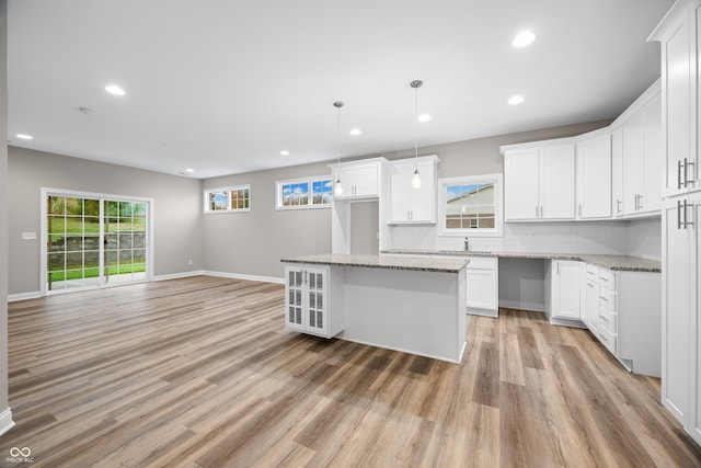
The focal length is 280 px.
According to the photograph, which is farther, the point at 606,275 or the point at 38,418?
the point at 606,275

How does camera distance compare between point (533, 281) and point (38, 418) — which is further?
point (533, 281)

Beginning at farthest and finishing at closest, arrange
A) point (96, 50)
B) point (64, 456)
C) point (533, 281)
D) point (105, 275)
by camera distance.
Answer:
1. point (105, 275)
2. point (533, 281)
3. point (96, 50)
4. point (64, 456)

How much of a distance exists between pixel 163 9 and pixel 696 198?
11.7 feet

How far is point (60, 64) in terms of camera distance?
2.66 metres

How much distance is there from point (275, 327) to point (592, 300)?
383cm

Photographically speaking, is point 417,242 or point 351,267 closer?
point 351,267

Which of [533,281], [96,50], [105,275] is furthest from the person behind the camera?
[105,275]

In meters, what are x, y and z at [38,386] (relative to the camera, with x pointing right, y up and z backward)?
(-2.54, -1.24, -2.31)

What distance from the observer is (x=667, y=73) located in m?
1.82

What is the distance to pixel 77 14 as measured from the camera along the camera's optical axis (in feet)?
6.78

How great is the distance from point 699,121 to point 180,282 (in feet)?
27.8

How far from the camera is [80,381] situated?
94.2 inches

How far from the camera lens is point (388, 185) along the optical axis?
510cm

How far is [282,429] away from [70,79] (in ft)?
12.8

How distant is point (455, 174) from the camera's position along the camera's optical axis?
16.1ft

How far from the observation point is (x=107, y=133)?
4516 mm

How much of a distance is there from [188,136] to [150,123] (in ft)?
2.00

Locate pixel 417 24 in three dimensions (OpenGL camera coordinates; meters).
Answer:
(0.52, 1.60, -2.17)

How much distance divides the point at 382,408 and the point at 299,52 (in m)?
2.98

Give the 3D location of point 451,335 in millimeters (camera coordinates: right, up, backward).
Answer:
(984, -989, -2756)

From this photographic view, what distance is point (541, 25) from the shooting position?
2184 millimetres

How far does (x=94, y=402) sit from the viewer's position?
2.11 m
